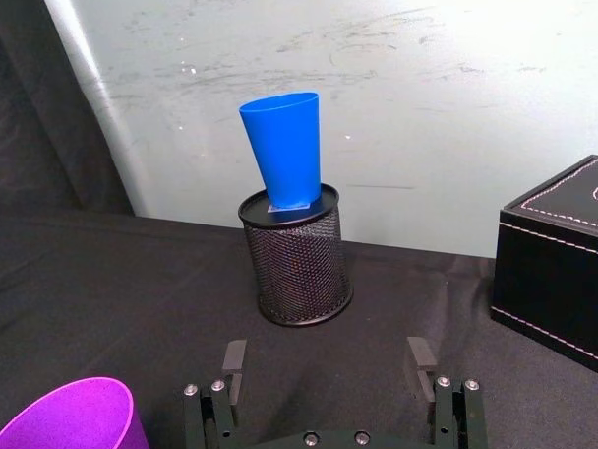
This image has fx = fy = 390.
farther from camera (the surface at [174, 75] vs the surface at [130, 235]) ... the surface at [174, 75]
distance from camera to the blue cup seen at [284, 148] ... 28.6 centimetres
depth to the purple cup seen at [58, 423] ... 19.0 centimetres
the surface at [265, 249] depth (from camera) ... 30.0 centimetres
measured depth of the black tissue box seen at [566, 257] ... 23.1 centimetres
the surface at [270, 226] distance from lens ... 28.6 centimetres
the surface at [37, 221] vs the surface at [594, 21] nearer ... the surface at [594, 21]
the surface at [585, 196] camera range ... 25.4 centimetres
